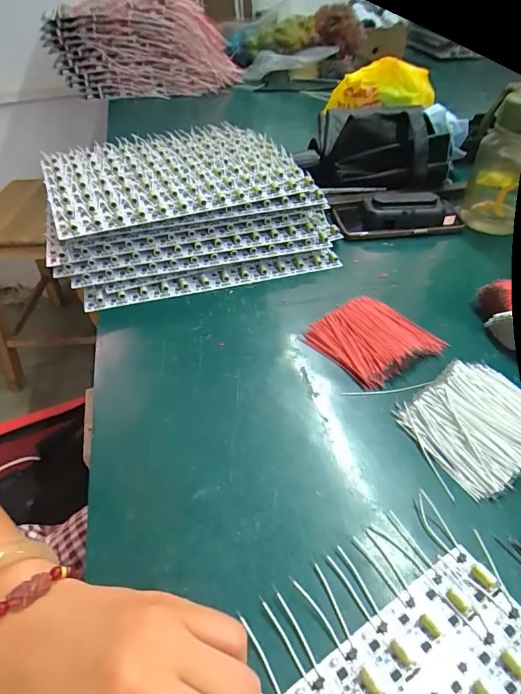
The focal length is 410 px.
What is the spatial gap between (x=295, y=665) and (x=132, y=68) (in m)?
1.174

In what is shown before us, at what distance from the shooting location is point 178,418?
332 millimetres

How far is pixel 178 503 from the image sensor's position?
0.923 ft

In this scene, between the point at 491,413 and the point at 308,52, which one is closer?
the point at 491,413

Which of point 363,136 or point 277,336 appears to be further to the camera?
point 363,136

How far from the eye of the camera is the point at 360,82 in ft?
2.344

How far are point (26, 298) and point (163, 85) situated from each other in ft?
3.185

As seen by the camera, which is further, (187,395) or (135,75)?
(135,75)

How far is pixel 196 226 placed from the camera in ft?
1.497

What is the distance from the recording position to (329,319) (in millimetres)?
400

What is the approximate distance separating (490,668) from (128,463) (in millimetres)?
249

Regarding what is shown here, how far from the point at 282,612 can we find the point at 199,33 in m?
1.148

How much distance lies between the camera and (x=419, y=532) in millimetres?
267

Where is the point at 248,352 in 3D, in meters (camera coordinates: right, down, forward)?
(-0.011, 0.005, 0.385)

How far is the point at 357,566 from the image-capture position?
0.253 meters

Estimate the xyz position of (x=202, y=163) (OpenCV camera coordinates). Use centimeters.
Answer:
(-7.6, -24.2, 54.1)

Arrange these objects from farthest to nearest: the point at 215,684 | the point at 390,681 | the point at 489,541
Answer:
1. the point at 489,541
2. the point at 390,681
3. the point at 215,684

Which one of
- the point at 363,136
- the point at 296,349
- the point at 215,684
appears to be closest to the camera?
the point at 215,684

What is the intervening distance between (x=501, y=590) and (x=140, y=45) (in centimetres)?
116.4

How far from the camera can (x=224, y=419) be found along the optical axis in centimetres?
33.0

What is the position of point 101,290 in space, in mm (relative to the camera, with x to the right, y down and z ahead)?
(-169, -60, 440)

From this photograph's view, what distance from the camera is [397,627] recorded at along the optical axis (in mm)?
229

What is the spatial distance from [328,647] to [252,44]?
4.030 ft
